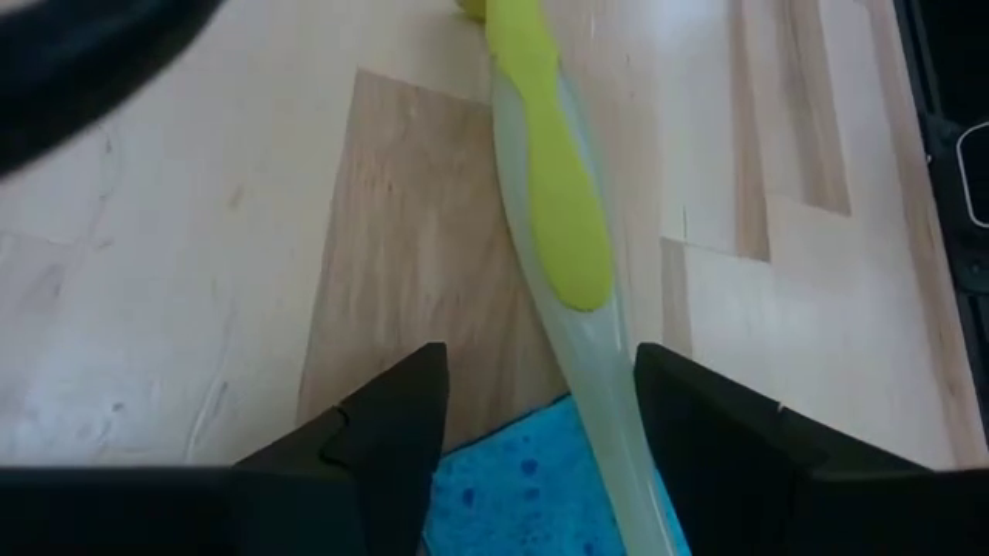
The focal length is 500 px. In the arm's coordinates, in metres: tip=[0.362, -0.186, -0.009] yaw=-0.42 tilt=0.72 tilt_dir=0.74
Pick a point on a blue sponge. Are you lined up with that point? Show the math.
Blue sponge: at (526, 487)
Going straight down, the gripper lands at: (543, 370)
Offset right in the image ≈ -0.006 m
Offset up in the image ≈ -0.023 m
Image right, in the arm's axes = (cos(yaw), sin(yaw)) = (cos(-0.42), sin(-0.42)) = (0.913, -0.408)
Image up, in the arm's axes = (-sin(yaw), cos(yaw)) = (0.408, 0.913)
Move = offset right · image right + offset up · image up = -0.006 · (0.913, -0.408) + (-0.023) · (0.408, 0.913) = (-0.015, -0.019) m
Target = tip + move = (0.362, -0.186) + (-0.015, -0.019) = (0.347, -0.205) m
Distance to move = √((-0.015)² + (-0.019)²) = 0.024 m
Lined up (within 0.02 m)? 0.024 ≥ 0.02, so no
